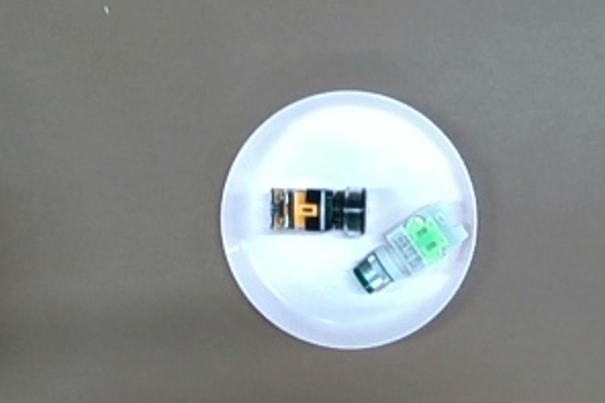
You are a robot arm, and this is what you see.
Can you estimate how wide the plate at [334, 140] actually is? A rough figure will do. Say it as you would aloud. eighteen centimetres
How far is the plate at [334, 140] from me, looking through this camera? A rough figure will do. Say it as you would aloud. fifty-seven centimetres
